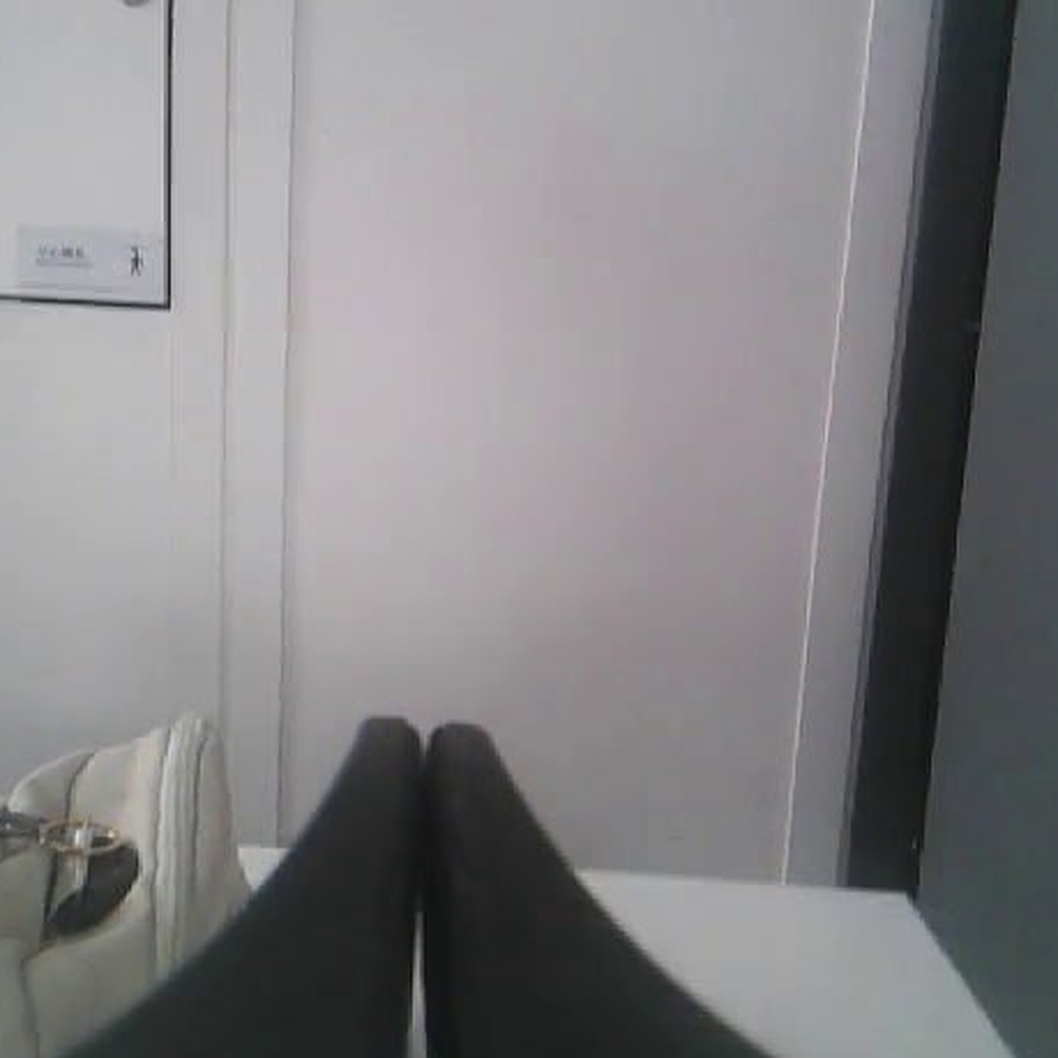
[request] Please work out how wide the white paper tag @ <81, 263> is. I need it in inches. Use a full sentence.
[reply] The white paper tag @ <81, 263> measures 2.6 inches across.
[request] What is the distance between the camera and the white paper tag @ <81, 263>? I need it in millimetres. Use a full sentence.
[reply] The white paper tag @ <81, 263> is at a depth of 1115 millimetres.
